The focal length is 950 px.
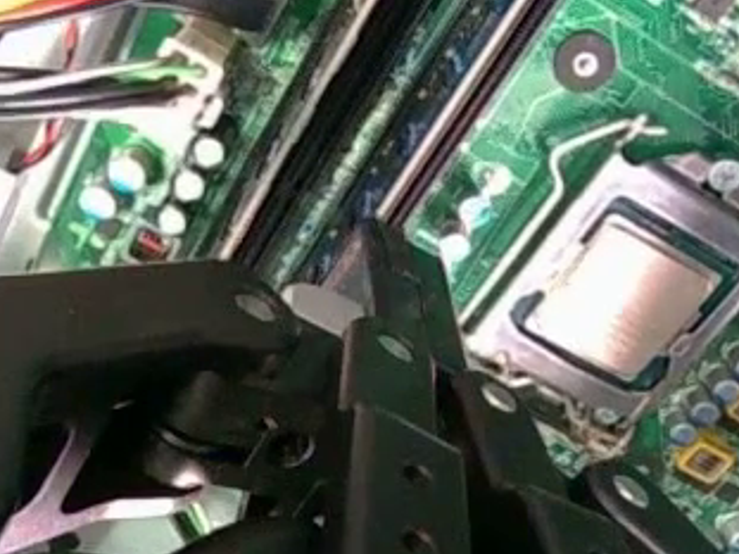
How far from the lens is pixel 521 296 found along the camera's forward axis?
0.213 m

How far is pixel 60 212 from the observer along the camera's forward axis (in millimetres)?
212

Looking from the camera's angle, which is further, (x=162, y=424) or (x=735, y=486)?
(x=735, y=486)

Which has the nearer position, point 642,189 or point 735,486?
point 642,189

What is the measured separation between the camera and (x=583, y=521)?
10.2cm

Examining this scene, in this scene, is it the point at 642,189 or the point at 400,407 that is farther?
the point at 642,189

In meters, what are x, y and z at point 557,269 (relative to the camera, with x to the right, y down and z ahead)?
(0.041, -0.001, 0.209)

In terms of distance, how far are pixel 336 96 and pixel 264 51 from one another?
17 millimetres

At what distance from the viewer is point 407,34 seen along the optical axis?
0.188 metres

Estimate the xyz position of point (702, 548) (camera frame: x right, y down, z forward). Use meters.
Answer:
(0.041, 0.034, 0.117)

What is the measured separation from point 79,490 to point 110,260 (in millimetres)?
116

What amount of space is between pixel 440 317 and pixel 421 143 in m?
0.057

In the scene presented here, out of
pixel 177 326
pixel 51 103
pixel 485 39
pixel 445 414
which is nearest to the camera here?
pixel 177 326

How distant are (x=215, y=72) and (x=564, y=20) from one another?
6.9cm

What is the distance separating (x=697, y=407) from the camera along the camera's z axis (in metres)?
0.226

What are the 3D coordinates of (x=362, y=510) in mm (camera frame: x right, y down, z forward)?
(-1, 21, 84)

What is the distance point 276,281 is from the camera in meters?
0.212

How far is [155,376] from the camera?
4.15 inches

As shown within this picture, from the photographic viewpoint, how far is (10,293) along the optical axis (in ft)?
0.315

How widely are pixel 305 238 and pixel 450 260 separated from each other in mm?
33

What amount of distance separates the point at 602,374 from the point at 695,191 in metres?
0.047

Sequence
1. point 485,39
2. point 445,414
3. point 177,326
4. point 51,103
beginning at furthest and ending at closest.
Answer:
point 485,39 > point 51,103 > point 445,414 > point 177,326

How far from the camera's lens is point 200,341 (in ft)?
0.358
